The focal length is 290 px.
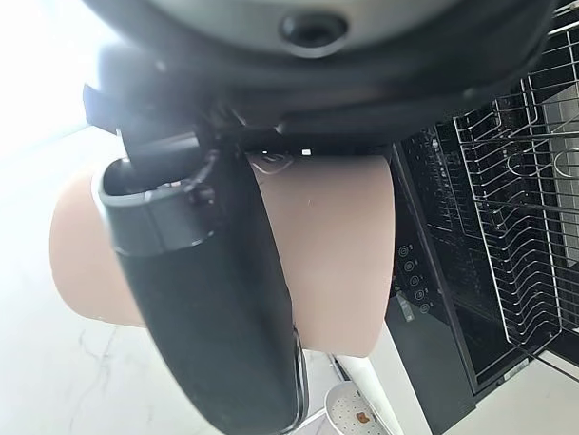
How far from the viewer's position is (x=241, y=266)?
62 millimetres

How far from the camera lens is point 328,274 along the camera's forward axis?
0.09 meters

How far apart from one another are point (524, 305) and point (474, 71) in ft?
1.81

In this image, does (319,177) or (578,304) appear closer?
(319,177)

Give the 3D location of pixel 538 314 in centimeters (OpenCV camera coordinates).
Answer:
(40.3, 15.7, 45.8)

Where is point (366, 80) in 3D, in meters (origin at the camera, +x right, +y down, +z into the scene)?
(0.013, -0.023, 0.048)

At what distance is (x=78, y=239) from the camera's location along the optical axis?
10.4cm

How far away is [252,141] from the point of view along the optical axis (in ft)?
0.24

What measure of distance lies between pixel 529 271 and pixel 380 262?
48.8cm

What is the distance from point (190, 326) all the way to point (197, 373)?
14 mm

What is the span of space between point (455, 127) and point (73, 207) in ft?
1.33

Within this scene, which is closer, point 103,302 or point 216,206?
point 216,206

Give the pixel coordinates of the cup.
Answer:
(339, 264)

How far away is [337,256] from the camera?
9.1 cm

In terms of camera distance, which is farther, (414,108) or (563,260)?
(563,260)

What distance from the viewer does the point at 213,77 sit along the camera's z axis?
0.05 m

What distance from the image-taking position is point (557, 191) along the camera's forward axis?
1.382ft

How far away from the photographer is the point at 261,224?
0.228 ft
